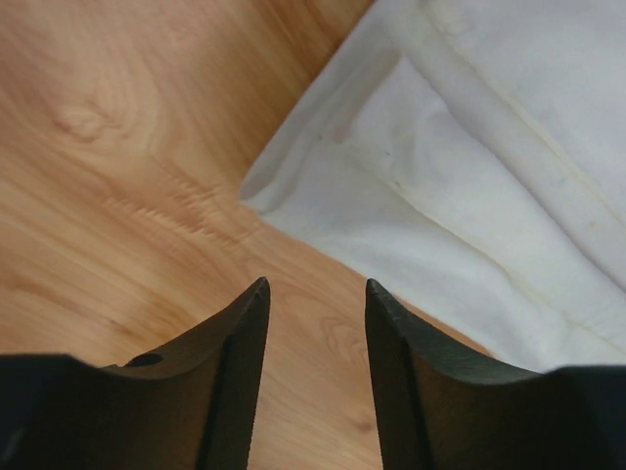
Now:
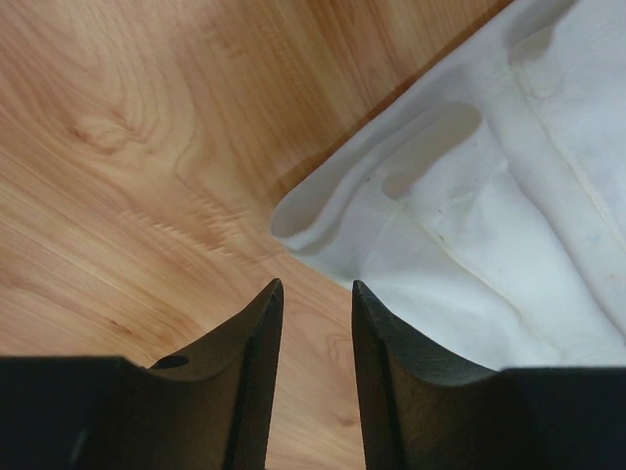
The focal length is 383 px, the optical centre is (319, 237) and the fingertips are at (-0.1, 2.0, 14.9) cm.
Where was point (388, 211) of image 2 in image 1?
[341, 163]
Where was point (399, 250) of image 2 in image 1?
[362, 204]
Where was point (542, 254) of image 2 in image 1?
[507, 197]
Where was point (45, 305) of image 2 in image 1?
[47, 308]
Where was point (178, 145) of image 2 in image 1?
[148, 127]
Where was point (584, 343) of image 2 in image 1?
[583, 301]
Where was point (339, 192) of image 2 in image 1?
[297, 153]
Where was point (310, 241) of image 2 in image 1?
[273, 198]
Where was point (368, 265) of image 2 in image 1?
[334, 221]
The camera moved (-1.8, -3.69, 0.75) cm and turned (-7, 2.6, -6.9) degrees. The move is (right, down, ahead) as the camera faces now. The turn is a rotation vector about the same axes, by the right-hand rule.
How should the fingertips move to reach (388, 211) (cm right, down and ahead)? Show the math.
In image 1: (341, 163)
Lens distortion: small
Corrected for the turn = (341, 163) rotated by (7, -2.6, 6.9) degrees = (336, 116)
Shift in y = 116 − 211 = -95 px
Pixels from centre = 116 − 237 = -121 px
Depth = (focal length × move down − pixels from centre × move ahead) ÷ shift = (383 × (-3.69) − (-121) × 0.75) ÷ (-95) = (-1413.27 − (-90.75)) ÷ (-95) = -1322.52 ÷ (-95) = 13.9 cm
Right of the camera = (x − centre x) × depth ÷ focal length = (388 − 319) × 13.9 ÷ 383 = 2.5 cm
Down from the camera = (y − centre y) × depth ÷ focal length = (211 − 237) × 13.9 ÷ 383 = -0.9 cm
From the fingertips = (right, down, depth) − fingertips = (2.5, -0.9, 13.9) − (-0.1, 2.0, 14.9) = (2.6, -2.9, -1.0) cm
Between the fingers? no
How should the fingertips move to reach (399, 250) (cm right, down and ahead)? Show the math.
In image 1: (362, 204)
Lens distortion: small
Corrected for the turn = (362, 204) rotated by (7, -2.6, 6.9) degrees = (352, 161)
Shift in y = 161 − 250 = -89 px
Pixels from centre = 161 − 237 = -76 px
Depth = (focal length × move down − pixels from centre × move ahead) ÷ shift = (383 × (-3.69) − (-76) × 0.75) ÷ (-89) = (-1413.27 − (-57)) ÷ (-89) = -1356.27 ÷ (-89) = 15.2 cm
Right of the camera = (x − centre x) × depth ÷ focal length = (399 − 319) × 15.2 ÷ 383 = 3.2 cm
Down from the camera = (y − centre y) × depth ÷ focal length = (250 − 237) × 15.2 ÷ 383 = 0.5 cm
From the fingertips = (right, down, depth) − fingertips = (3.2, 0.5, 15.2) − (-0.1, 2.0, 14.9) = (3.3, -1.5, 0.3) cm
Between the fingers? maybe
